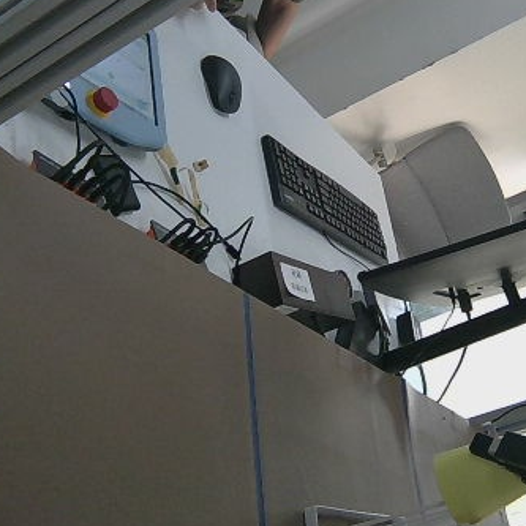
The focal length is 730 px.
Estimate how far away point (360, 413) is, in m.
0.992
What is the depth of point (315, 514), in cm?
78.0
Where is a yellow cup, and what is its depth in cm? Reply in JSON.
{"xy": [477, 488], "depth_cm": 74.9}
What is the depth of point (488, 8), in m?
2.251
